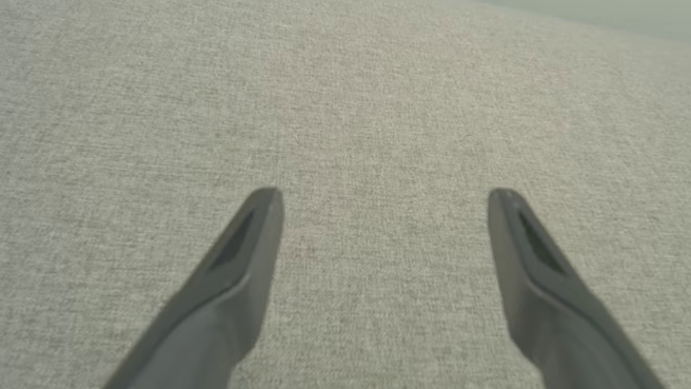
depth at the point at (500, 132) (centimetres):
23.8
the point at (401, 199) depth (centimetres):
19.7
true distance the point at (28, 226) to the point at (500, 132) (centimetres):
19.1
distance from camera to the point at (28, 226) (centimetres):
16.2
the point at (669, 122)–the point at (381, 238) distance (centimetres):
20.3
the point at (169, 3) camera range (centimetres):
27.3
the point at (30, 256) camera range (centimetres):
15.5
